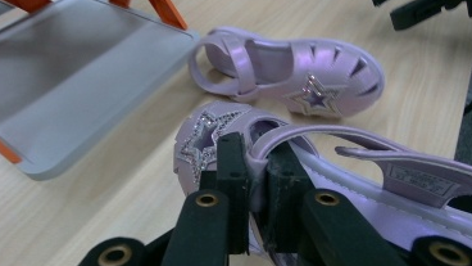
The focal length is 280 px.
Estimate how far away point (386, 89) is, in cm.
29.8
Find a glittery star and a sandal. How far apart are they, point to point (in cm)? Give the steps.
Glittery star: pixel (316, 97), depth ≈ 22.6 cm
Sandal: pixel (318, 73), depth ≈ 21.9 cm
Difference across the image ≈ 1.7 cm
Depth difference = 22.6 - 21.9 = 0.7 cm
Distance = √(difference across the image² + depth difference²) = √(1.7² + 0.7²) = 1.8 cm
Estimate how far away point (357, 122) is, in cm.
26.9
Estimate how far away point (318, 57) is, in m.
0.220
